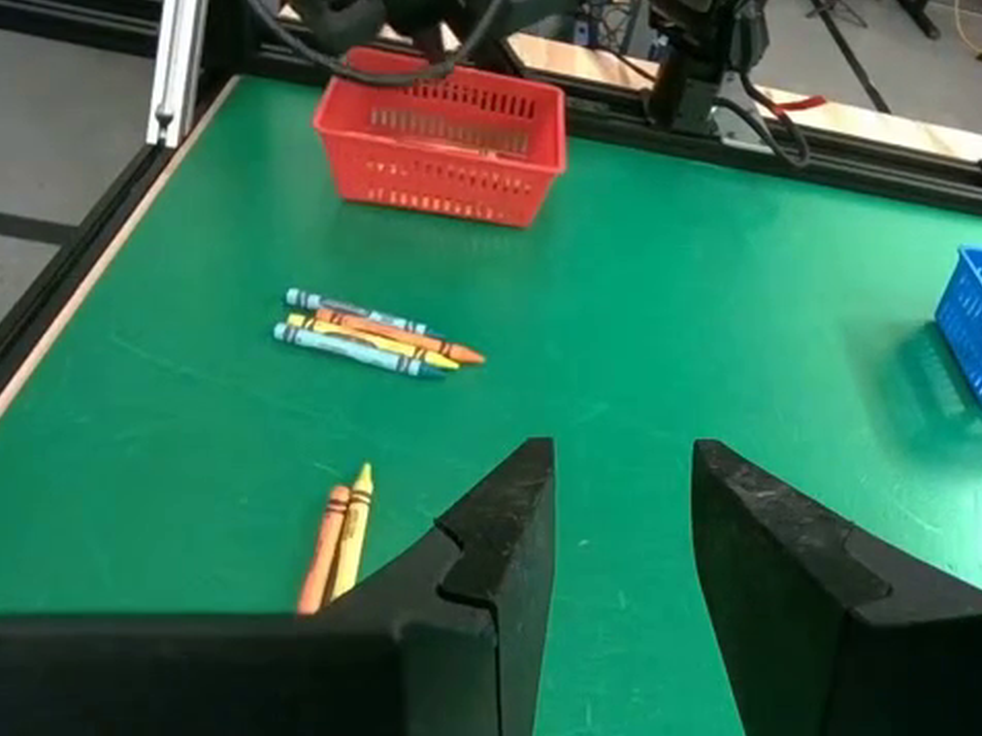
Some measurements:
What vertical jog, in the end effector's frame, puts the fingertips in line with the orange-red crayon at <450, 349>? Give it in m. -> 0.067m down.
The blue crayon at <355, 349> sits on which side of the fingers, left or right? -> Left.
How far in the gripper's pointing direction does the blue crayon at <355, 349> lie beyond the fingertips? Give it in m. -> About 0.233m.
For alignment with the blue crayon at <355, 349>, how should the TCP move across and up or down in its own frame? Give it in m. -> 0.124m left, 0.062m down.
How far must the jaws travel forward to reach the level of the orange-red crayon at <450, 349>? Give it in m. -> About 0.247m.
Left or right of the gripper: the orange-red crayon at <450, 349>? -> Left.
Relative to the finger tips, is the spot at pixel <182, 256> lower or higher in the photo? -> Higher.
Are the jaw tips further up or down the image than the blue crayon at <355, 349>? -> Down.
